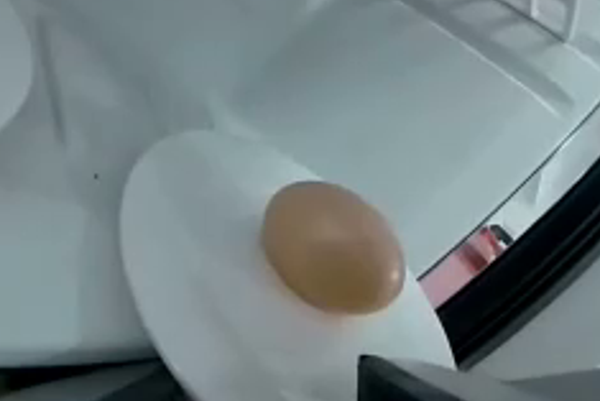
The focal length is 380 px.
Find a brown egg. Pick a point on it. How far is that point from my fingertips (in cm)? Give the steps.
Where the fingertips would meet: pixel (293, 342), depth ≈ 11.0 cm
Brown egg: pixel (330, 243), depth ≈ 11.6 cm
Forward = object depth - fingertip depth = 11.6 - 11.0 = 0.6 cm
Right of the fingertips ≈ 1.2 cm
Down from the fingertips ≈ -2.9 cm
Distance = √(forward² + right² + down²) = √(0.6² + 1.2² + (-2.9)²) = 3.2 cm
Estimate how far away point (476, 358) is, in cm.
20.4
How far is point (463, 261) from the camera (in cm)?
20.6
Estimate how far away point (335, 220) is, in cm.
11.9
